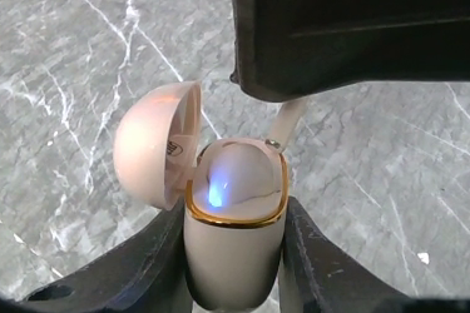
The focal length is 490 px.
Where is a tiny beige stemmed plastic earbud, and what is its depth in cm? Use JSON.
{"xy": [235, 188], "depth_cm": 10.3}
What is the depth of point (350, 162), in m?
0.410
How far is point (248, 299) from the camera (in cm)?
10.4
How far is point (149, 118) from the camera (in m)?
0.101
